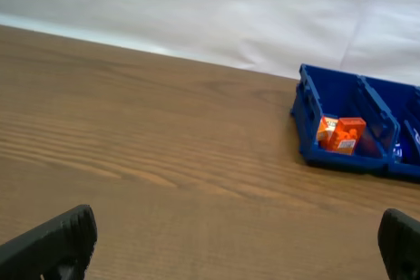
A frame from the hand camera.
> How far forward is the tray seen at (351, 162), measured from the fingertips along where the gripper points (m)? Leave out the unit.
0.248
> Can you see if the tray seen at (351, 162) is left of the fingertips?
no
